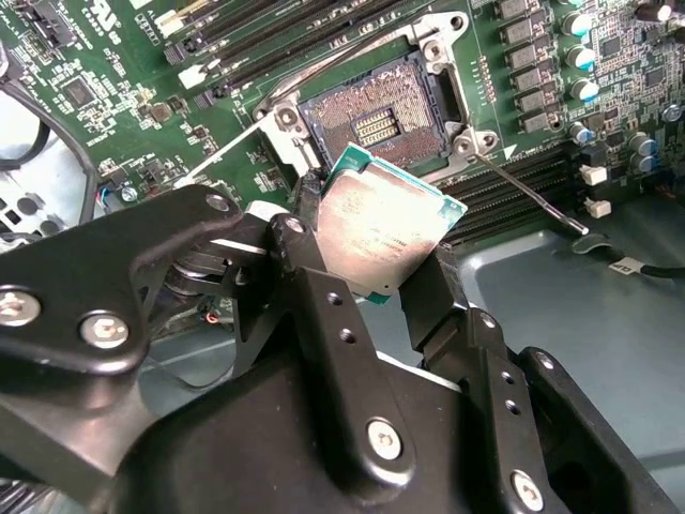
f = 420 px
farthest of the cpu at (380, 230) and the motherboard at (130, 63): motherboard
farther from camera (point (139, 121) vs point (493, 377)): point (139, 121)
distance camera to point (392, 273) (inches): 5.9
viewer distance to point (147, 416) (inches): 2.5
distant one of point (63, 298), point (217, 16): point (217, 16)
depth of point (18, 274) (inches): 2.5
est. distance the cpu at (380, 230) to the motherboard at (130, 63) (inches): 5.5
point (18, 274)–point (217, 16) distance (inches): 5.9
